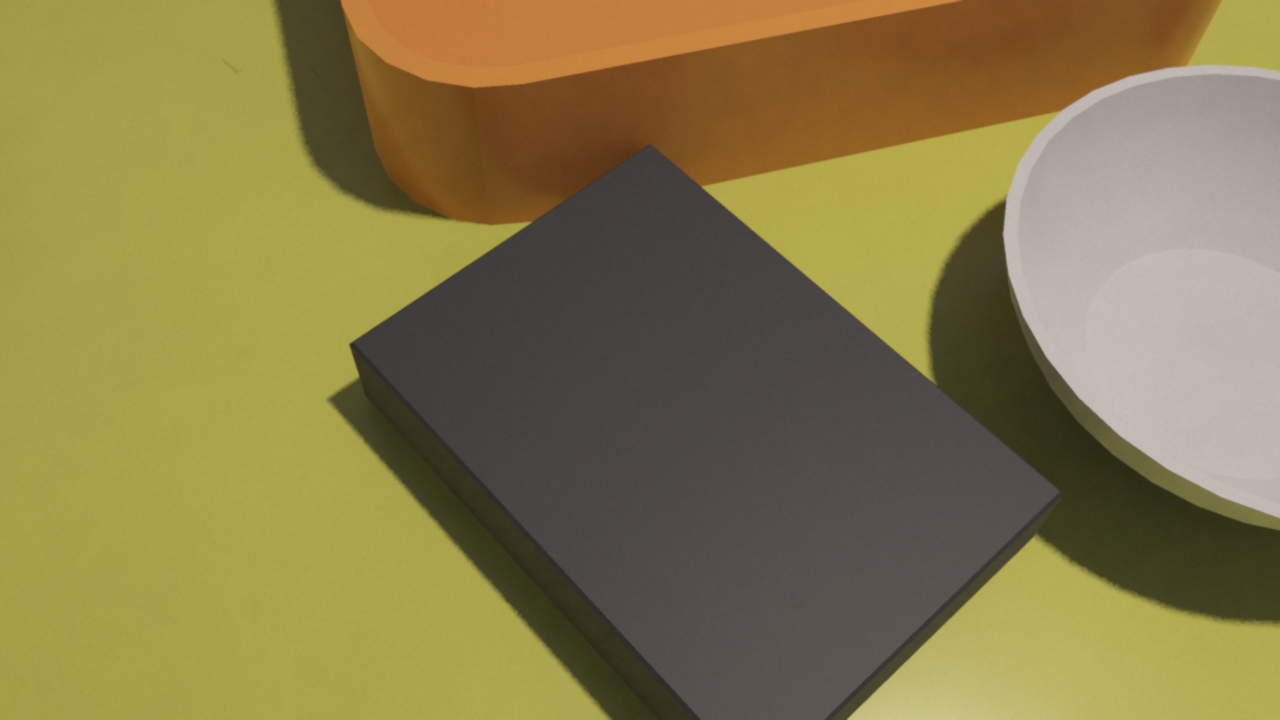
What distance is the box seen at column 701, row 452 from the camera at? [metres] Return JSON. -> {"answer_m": 0.257}
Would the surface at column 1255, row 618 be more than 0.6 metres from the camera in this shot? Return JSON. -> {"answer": false}
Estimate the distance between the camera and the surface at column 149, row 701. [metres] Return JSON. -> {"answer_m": 0.251}
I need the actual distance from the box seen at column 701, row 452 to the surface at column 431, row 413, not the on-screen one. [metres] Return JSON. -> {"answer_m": 0.057}
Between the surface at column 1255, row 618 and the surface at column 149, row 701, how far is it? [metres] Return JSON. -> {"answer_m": 0.232}
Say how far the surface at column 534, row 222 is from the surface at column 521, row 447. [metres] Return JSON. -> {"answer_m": 0.059}
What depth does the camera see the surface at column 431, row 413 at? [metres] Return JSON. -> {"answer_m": 0.261}
